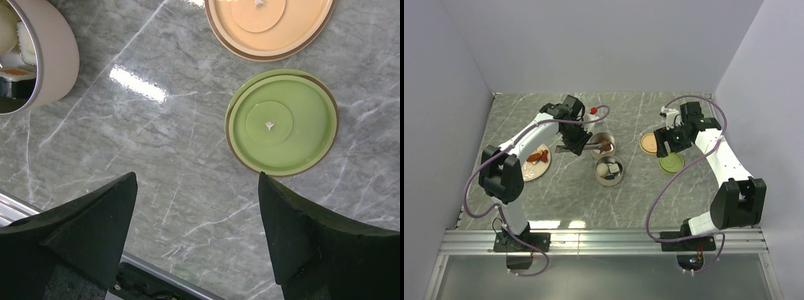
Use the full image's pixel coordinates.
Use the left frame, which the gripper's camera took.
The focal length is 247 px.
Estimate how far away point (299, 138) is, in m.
0.255
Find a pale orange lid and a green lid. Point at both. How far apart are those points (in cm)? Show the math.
Pale orange lid: at (268, 21), depth ≈ 21.6 cm
Green lid: at (281, 122), depth ≈ 24.8 cm
Difference across the image ≈ 8.8 cm
Depth difference = 24.8 - 21.6 = 3.2 cm
Total distance = sqrt(difference across the image^2 + depth difference^2) = sqrt(8.8^2 + 3.2^2) = 9.4 cm
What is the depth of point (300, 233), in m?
0.081
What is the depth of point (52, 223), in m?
0.073
